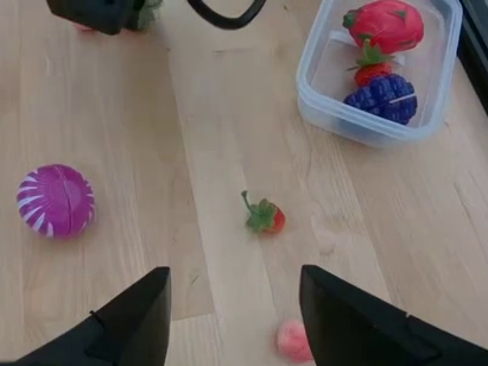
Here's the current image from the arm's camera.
### Seen in this image, does the gripper lie right or left of the magenta-striped ball?
[A] right
[B] left
A

### Which way should the gripper move sideways to get away from the red fruit at pixel (x=384, y=23), left or right?
[A] left
[B] right
A

### Which way, right or left, must a person slide the small strawberry at pixel (x=265, y=221) in this image to put it in line with the gripper?
[A] left
[B] right
A

### If someone slid the magenta-striped ball over to the red fruit at pixel (x=384, y=23), would it travel up or down in the frame?
[A] down
[B] up
B

### Which vertical direction in the frame gets the small strawberry at pixel (x=265, y=221) over to the red fruit at pixel (x=384, y=23)?
[A] up
[B] down
A

